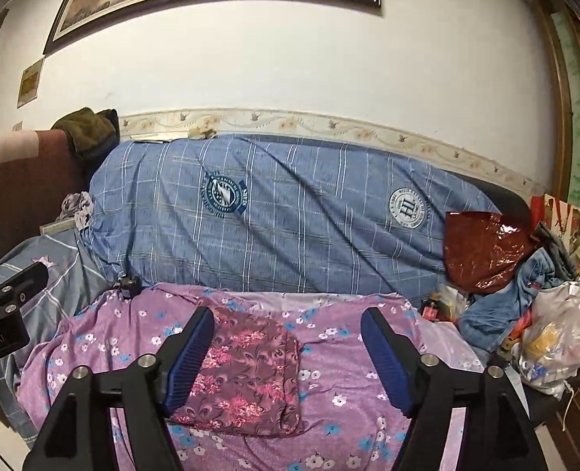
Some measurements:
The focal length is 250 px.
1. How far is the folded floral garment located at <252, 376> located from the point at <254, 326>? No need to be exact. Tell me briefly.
Somewhere around 14 centimetres.
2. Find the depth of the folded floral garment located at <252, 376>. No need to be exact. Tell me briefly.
Its depth is about 37 centimetres.
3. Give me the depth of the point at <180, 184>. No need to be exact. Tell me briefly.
That's 68 centimetres.
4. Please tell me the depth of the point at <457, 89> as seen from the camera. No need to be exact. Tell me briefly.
It's about 85 centimetres away.
